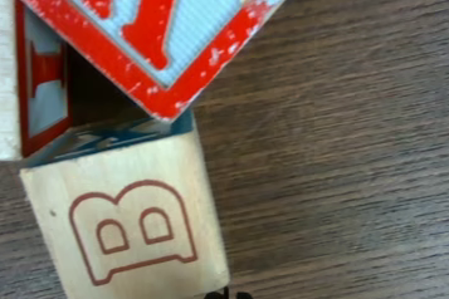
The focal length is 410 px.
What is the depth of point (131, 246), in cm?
7.0
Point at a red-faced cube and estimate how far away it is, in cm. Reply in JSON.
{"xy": [156, 1], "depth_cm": 6.0}
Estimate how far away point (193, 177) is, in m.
0.07
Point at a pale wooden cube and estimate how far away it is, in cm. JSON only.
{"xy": [121, 200], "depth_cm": 6.8}
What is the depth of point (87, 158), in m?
0.07
